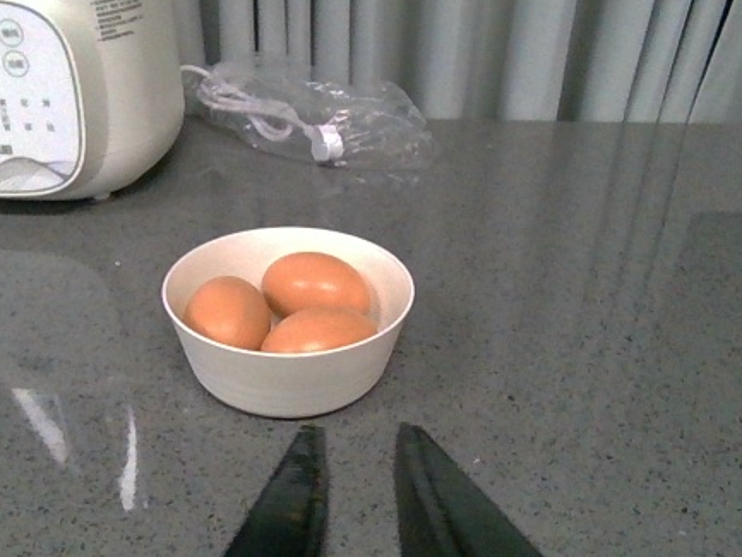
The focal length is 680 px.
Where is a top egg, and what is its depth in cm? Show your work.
Position in the image: (305, 278)
Endpoints: (263, 285), (367, 282)
Apparent span = sqrt((367 - 263)^2 + (285 - 282)^2) = 104 px
Actual span: about 5.4 cm
Depth = focal length * actual span / apparent span = 680 * 5.4 / 104 = 35.3 cm
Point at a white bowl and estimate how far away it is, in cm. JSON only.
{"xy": [263, 384], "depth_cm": 28.9}
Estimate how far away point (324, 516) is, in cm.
8.2
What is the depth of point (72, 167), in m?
0.469
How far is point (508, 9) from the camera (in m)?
0.685
